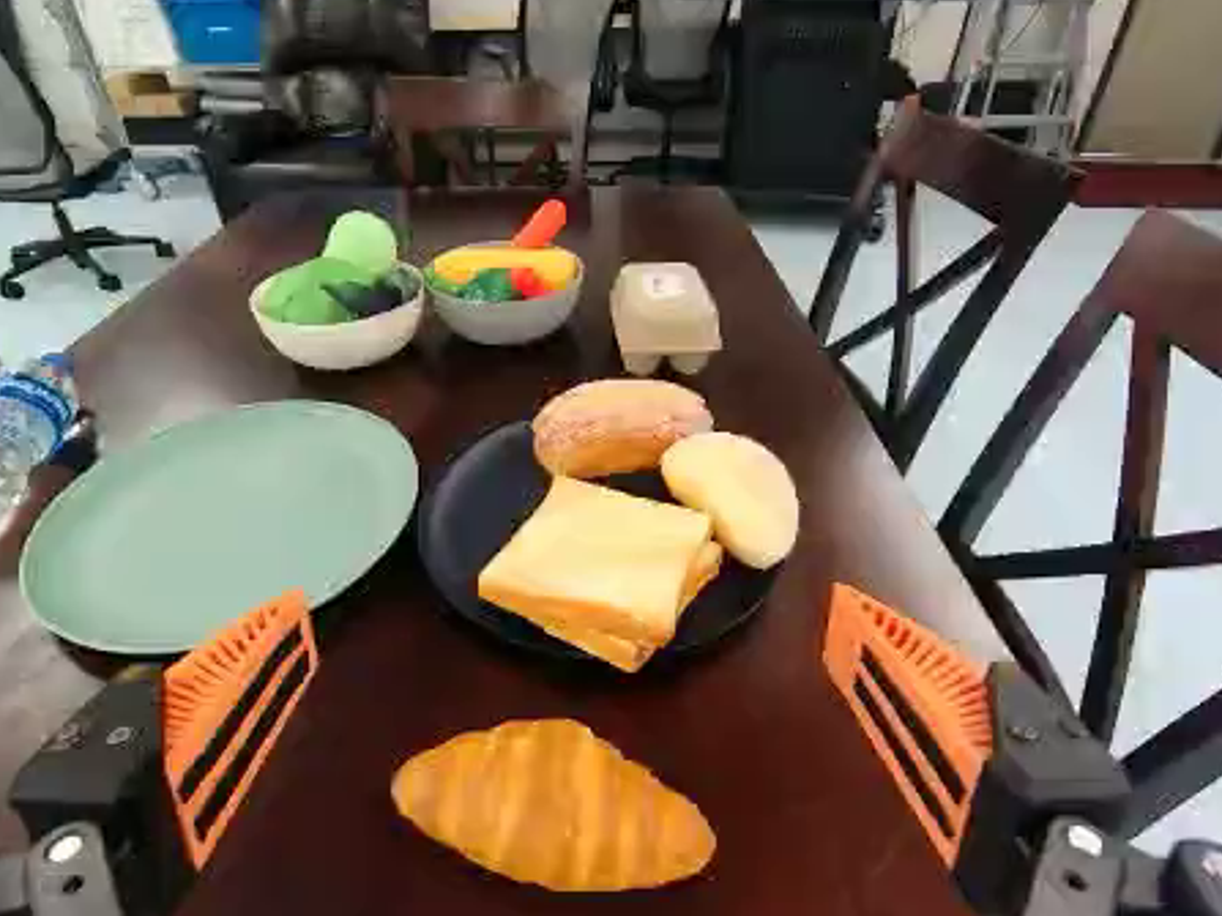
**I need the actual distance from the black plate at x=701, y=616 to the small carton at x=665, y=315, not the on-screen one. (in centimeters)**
Roughly 30.6cm

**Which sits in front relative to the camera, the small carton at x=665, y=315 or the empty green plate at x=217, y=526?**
The empty green plate

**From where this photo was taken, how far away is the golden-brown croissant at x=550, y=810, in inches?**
Roughly 10.6in

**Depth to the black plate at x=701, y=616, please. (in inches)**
Roughly 15.2in

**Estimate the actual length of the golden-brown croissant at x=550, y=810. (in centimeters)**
Roughly 13.3cm

